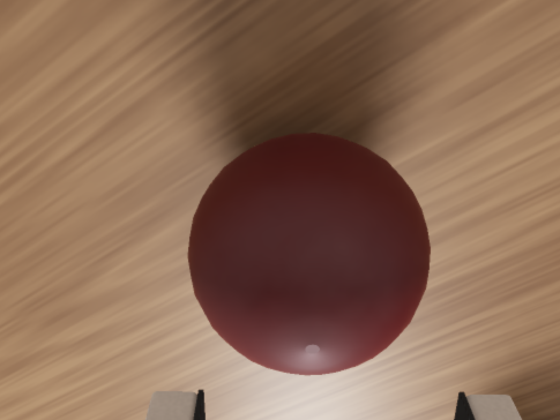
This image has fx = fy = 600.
Input: camera to the ball seen at (308, 254) distance pls
(A) 5 inches
(B) 3 inches
Output: (A)
Input: Give me the depth of point (248, 350).
(A) 5 inches
(B) 3 inches
Output: (A)
Input: I need to know which of point (172, 6) and point (401, 343) is farther from the camera.
(A) point (172, 6)
(B) point (401, 343)
Output: (B)
